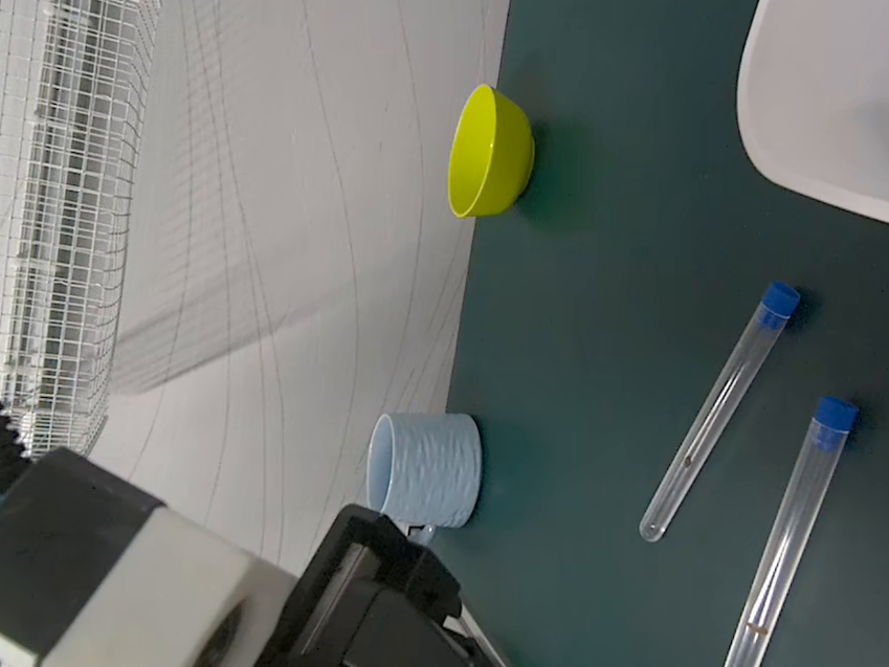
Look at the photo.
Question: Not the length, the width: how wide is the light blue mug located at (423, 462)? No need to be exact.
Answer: I'd put it at 11 centimeters.

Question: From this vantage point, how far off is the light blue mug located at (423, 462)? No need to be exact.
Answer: Close to 62 centimeters.

